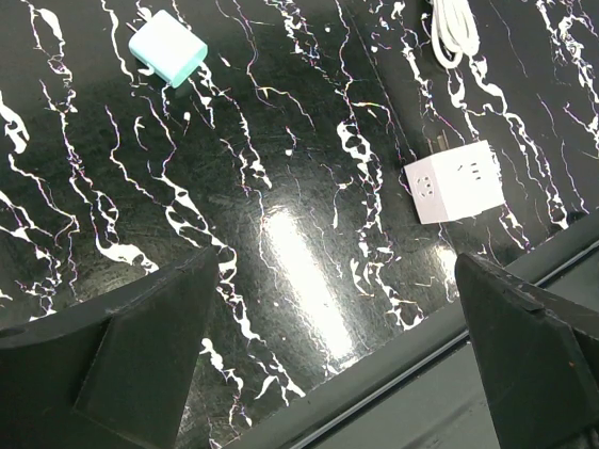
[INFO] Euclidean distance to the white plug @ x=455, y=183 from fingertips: 22.8 cm
